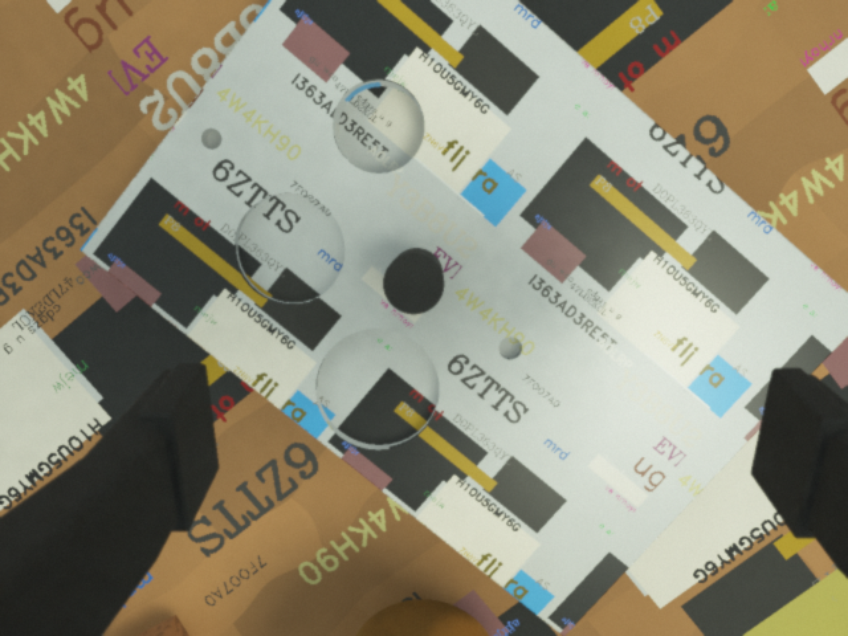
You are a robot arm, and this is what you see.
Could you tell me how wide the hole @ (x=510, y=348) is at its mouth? about 7 mm
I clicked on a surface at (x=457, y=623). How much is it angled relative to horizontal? about 80°
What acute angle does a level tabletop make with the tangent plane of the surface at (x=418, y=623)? about 80°
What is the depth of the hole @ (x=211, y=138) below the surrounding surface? about 6 mm
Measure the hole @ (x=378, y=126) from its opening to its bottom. about 12 mm
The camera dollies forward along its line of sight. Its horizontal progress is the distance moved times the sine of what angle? about 8°
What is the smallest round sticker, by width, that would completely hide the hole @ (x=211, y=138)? about 6 mm
